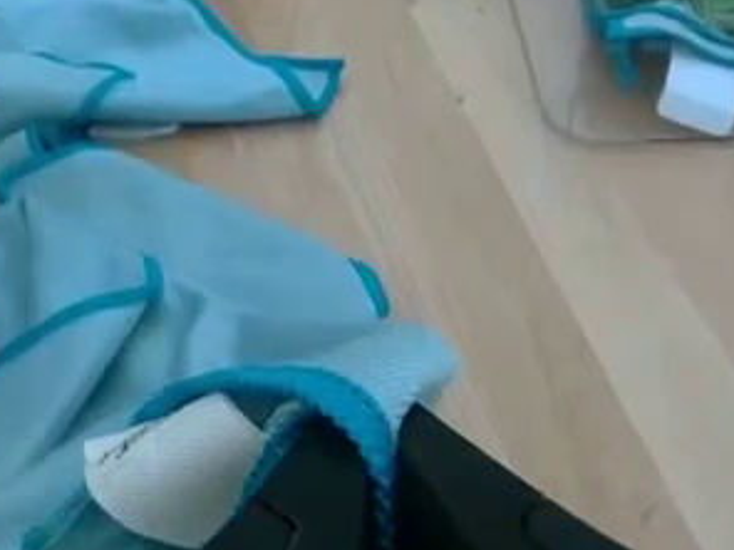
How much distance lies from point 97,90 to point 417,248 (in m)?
0.18

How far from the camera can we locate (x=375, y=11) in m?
0.47

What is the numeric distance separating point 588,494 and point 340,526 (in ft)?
0.73

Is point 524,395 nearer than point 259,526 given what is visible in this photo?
No

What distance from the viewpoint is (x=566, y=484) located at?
274 mm

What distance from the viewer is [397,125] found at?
40.1cm

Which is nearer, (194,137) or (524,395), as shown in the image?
(524,395)

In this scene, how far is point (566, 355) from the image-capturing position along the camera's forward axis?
0.31 m

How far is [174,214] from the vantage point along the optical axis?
344mm

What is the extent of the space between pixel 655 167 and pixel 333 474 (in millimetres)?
337

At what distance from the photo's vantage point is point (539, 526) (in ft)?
0.23

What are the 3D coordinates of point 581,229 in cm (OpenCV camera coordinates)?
(9.0, -1.9, 35.4)

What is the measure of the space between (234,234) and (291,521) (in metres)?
0.28

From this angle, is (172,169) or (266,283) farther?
(172,169)

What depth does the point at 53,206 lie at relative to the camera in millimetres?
343

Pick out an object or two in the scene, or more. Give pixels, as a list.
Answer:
- white tag (164, 464)

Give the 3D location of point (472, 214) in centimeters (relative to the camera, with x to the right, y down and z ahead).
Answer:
(4.5, -2.6, 36.0)

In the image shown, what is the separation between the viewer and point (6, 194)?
13.82 inches
